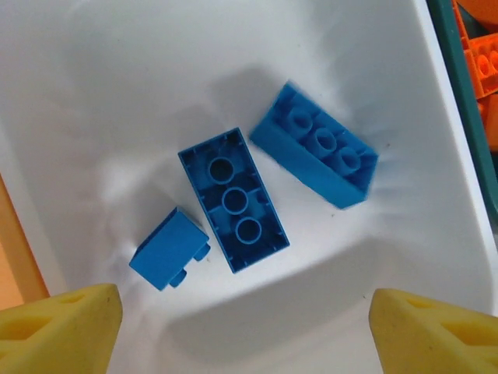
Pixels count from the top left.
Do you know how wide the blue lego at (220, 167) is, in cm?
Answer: About 3.0 cm across.
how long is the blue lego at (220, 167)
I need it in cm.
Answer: Approximately 6.2 cm.
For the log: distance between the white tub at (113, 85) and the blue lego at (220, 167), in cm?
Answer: Straight line: 6.7 cm.
